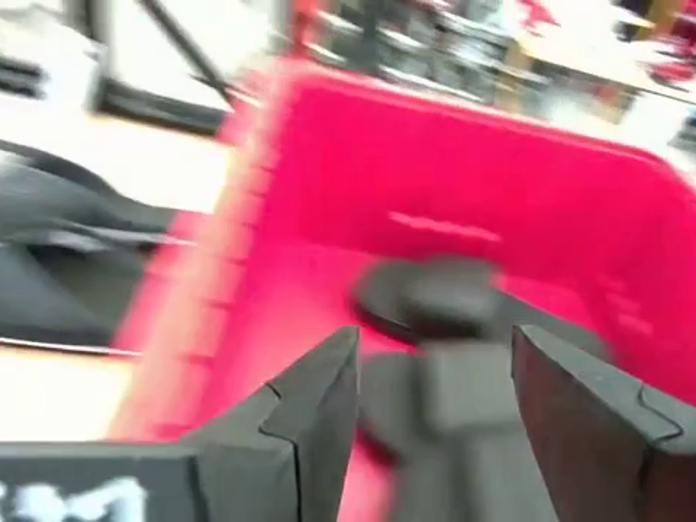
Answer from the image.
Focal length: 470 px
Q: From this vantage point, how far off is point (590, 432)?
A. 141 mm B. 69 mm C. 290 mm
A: B
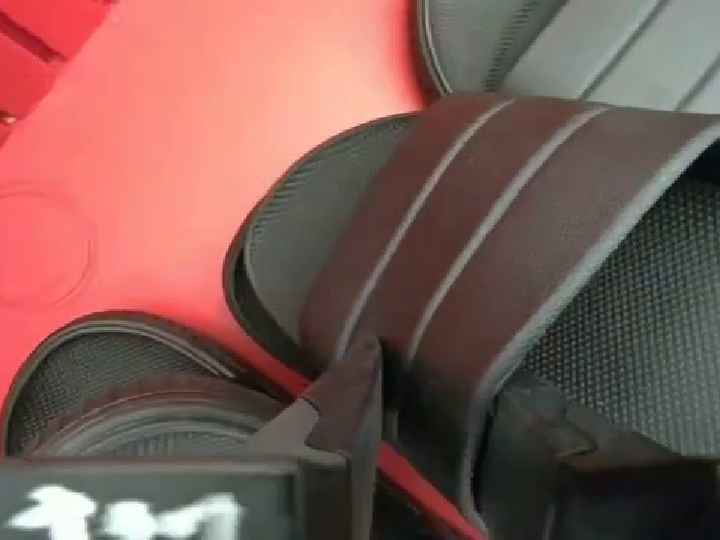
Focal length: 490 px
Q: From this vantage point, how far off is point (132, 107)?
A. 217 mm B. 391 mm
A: A
